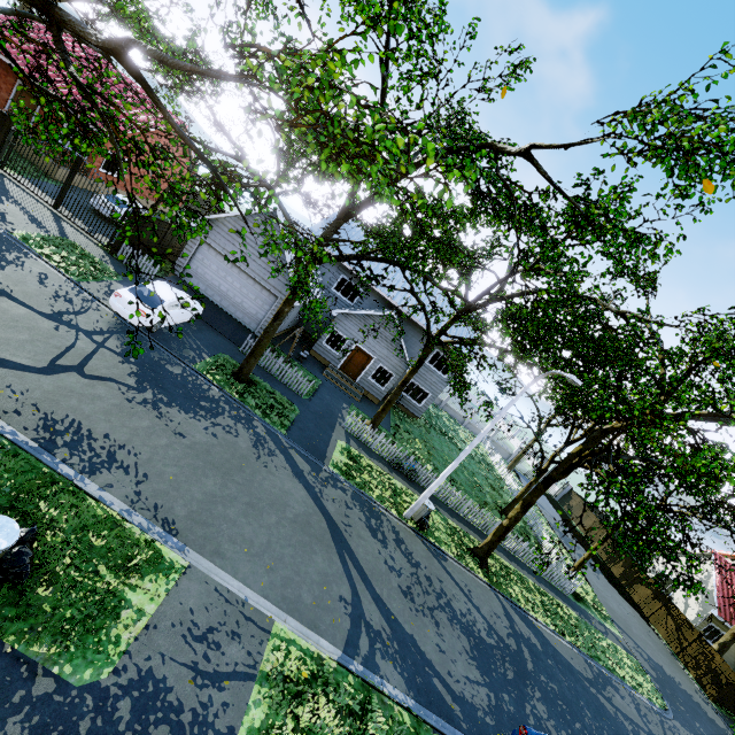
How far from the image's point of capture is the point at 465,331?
29.5 metres

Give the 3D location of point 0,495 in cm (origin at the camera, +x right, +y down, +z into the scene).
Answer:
(-670, 234, 671)

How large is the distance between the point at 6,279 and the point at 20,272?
89 centimetres

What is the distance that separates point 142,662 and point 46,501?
3559mm

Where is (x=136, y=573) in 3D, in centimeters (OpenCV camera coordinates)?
(-450, 401, 714)

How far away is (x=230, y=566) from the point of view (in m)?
8.63

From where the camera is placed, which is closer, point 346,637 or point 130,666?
point 130,666

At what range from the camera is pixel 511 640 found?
1364 centimetres

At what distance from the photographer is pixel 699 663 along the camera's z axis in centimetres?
2348

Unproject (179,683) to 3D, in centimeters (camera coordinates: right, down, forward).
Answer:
(-313, 528, 613)

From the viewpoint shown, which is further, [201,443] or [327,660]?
[201,443]

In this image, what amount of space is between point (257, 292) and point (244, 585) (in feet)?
49.1

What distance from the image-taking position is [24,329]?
34.4 ft

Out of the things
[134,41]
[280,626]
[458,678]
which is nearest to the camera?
[134,41]

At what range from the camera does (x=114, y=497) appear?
322 inches

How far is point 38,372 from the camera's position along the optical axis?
957cm

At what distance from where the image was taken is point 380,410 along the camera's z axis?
2088cm

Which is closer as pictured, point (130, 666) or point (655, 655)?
point (130, 666)

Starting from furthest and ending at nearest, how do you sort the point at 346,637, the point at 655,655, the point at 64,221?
the point at 655,655 > the point at 64,221 > the point at 346,637

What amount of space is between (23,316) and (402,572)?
14.4 m

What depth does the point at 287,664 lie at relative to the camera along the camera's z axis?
7566 millimetres

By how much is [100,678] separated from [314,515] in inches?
273

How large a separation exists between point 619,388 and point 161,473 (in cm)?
1670
